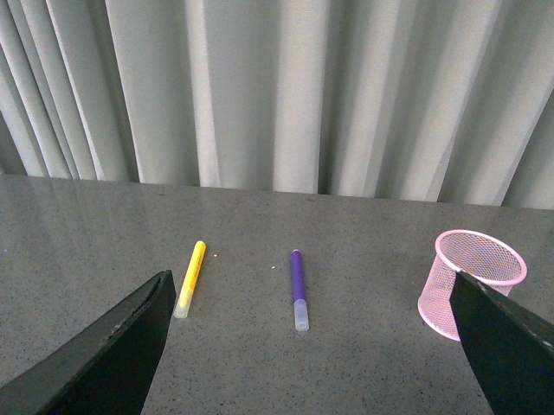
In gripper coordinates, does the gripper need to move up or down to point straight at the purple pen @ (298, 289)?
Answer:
Move down.
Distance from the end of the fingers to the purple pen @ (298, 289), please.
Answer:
It measures 339 millimetres.
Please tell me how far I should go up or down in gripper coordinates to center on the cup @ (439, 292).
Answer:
Move the gripper 200 millimetres down.
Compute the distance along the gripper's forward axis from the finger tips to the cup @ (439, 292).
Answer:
Estimated 210 millimetres.
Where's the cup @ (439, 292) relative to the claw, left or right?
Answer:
Right, as far as I can tell.
